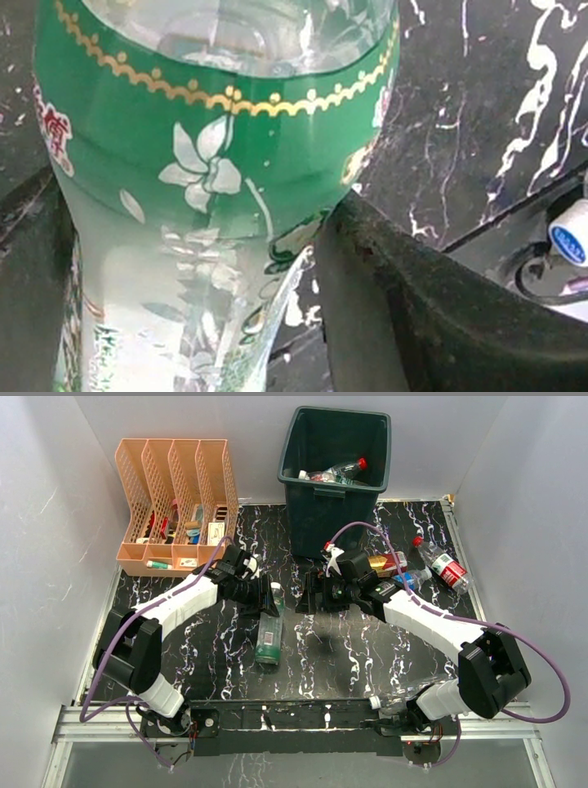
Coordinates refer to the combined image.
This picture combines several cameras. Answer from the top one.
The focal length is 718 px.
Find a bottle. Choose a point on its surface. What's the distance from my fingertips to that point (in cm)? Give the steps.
Where the fingertips would meet: pixel (192, 183), depth ≈ 14.9 cm
Bottle: pixel (217, 119), depth ≈ 9.6 cm
Ahead = object depth − fingertip depth = 9.6 − 14.9 = -5.3 cm
Right of the fingertips ≈ 0.4 cm
Down from the fingertips ≈ -1.5 cm
Total distance = √(ahead² + right² + down²) = √((-5.3)² + 0.4² + (-1.5)²) = 5.5 cm
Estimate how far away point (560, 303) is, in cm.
49.9
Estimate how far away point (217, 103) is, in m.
0.10
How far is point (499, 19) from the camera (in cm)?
30.5
